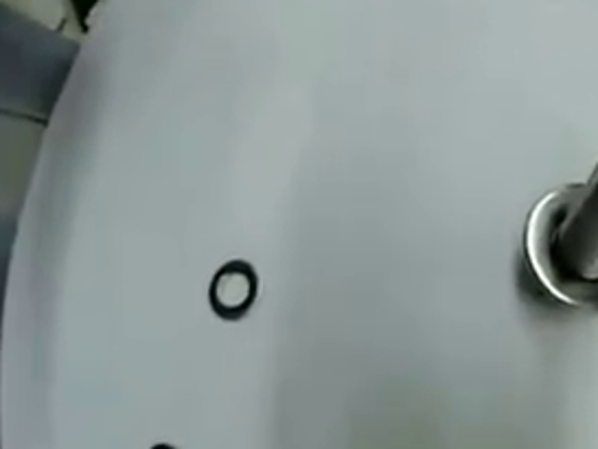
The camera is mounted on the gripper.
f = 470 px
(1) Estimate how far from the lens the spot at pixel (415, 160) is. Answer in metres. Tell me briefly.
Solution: 0.146 m.
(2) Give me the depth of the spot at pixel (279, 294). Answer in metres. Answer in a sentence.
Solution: It's about 0.144 m away.
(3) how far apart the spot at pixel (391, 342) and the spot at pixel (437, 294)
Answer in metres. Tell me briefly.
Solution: Close to 0.019 m.
